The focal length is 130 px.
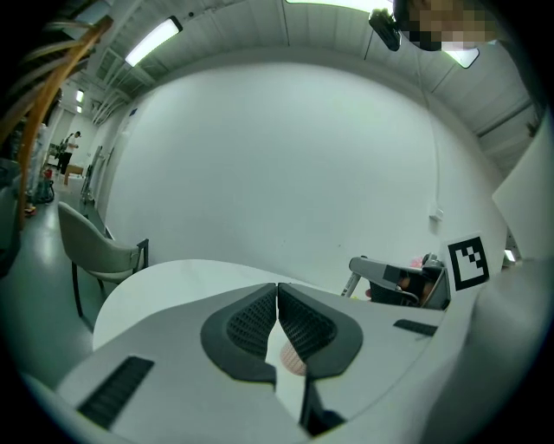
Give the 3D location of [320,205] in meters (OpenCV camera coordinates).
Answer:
(0.203, -0.076, 0.600)

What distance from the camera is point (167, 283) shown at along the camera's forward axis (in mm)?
263

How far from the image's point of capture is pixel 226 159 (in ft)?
2.275

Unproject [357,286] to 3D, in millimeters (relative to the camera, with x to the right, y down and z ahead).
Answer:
(403, 330, 558)

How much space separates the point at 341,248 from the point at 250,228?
455mm

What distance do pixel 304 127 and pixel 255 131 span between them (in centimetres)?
27.8

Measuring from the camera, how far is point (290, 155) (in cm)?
63.1

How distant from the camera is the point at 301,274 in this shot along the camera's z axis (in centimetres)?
60.4

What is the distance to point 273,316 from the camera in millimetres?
95

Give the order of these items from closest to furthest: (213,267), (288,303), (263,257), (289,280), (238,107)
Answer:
1. (288,303)
2. (213,267)
3. (289,280)
4. (263,257)
5. (238,107)

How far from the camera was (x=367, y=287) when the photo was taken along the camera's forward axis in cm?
54.8

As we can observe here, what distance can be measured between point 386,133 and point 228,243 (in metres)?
1.112

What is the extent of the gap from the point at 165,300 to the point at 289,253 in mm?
507

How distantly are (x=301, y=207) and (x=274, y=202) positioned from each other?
0.133 metres

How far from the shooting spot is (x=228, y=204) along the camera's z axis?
0.678m

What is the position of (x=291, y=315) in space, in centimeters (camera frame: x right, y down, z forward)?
(1.0, 7.0, 8.5)

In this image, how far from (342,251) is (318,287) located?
0.207 m

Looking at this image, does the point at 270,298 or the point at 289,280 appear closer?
the point at 270,298

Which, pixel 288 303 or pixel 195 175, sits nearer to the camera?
pixel 288 303

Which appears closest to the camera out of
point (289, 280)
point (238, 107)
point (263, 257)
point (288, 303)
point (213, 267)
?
point (288, 303)

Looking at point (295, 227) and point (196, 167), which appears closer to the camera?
point (295, 227)

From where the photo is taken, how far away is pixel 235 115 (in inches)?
27.66

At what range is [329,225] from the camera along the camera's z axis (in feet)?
1.938
